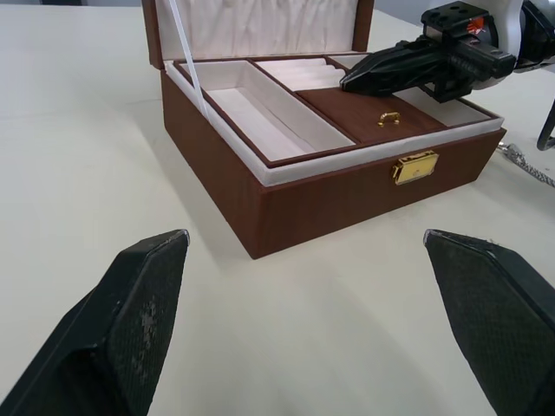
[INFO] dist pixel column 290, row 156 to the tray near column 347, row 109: 2.1 in
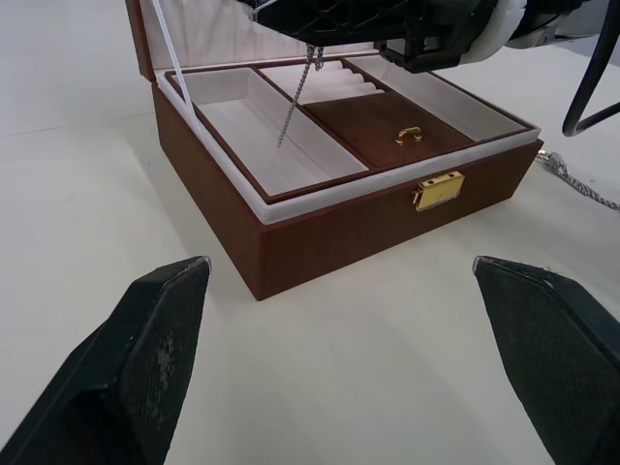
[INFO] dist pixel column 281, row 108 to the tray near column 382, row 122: 2.6 in
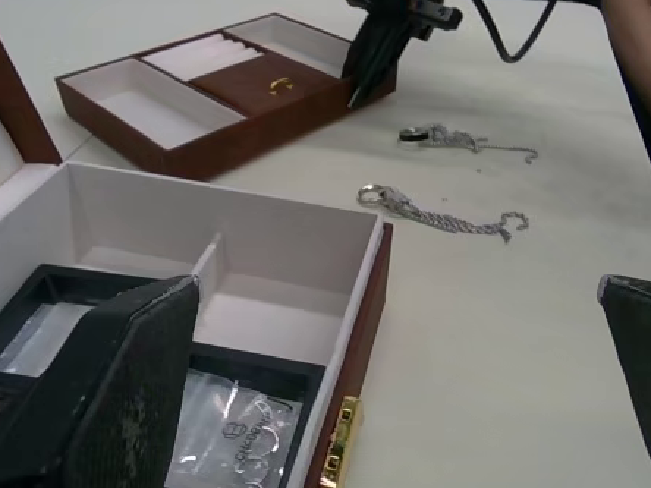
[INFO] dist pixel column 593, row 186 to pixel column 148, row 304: 14.2 in
